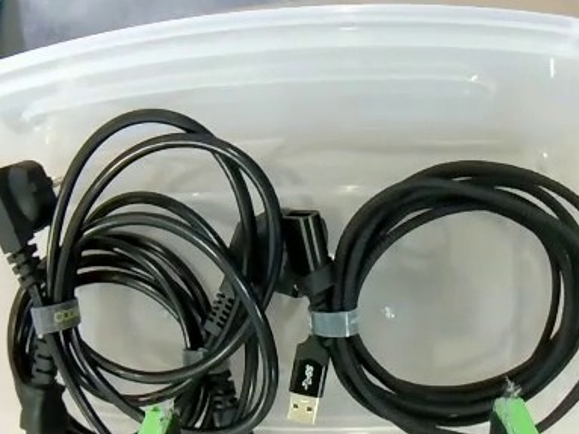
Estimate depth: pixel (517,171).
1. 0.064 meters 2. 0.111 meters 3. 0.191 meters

3. 0.191 meters

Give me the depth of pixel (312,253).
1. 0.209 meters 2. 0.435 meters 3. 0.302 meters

1. 0.209 meters

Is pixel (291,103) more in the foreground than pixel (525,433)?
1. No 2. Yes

1. No

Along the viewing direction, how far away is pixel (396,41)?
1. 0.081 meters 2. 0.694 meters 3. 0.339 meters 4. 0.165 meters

4. 0.165 meters

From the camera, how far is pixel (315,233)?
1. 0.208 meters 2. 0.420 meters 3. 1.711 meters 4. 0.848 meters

1. 0.208 meters

